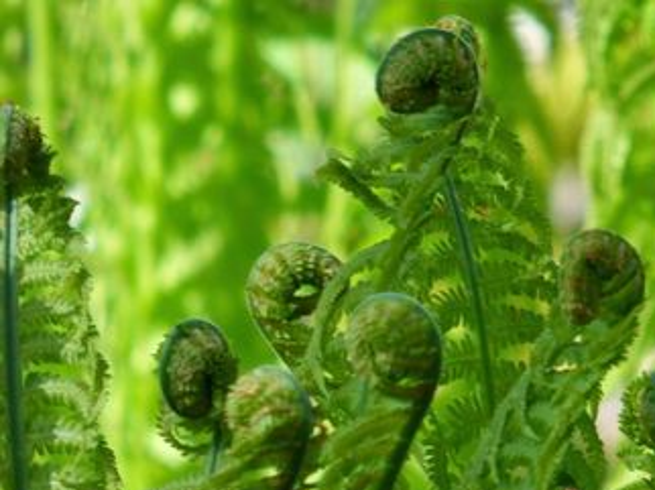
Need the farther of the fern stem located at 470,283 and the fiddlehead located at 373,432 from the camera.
the fern stem
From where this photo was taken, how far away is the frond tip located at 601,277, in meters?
roughly 1.149 m
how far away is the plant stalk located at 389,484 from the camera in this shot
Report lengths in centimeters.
roughly 111.8 cm
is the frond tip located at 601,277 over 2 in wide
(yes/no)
no
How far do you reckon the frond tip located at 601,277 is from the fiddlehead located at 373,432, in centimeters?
roughly 10.1 cm
